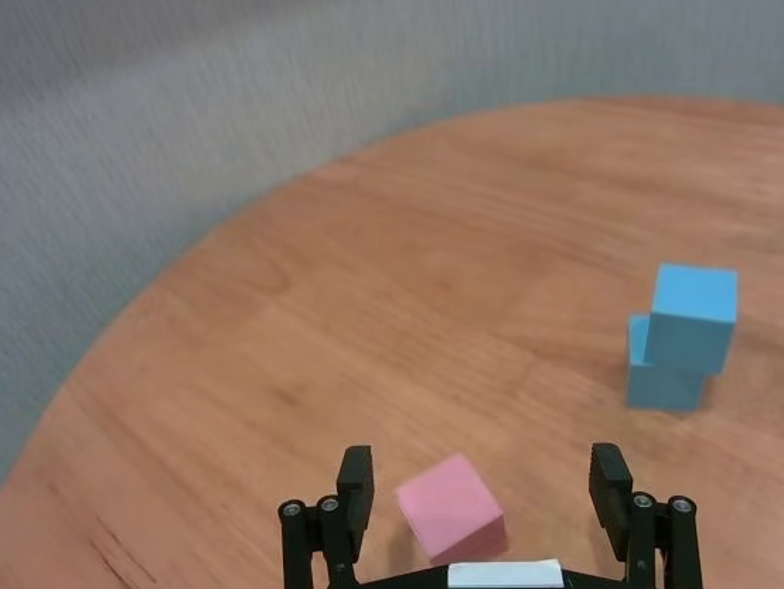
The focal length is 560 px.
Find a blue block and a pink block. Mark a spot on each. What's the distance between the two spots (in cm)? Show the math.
Blue block: pixel (694, 309), depth: about 20.8 cm
Pink block: pixel (454, 516), depth: about 19.5 cm
Offset across the image: about 11.6 cm
Depth offset = 20.8 - 19.5 = 1.3 cm
Straight-line distance = sqrt(offset across the image^2 + depth offset^2) = sqrt(11.6^2 + 1.3^2) = 11.7 cm
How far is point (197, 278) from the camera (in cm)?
37.9
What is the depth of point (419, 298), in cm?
32.9
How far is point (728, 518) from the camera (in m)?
0.21
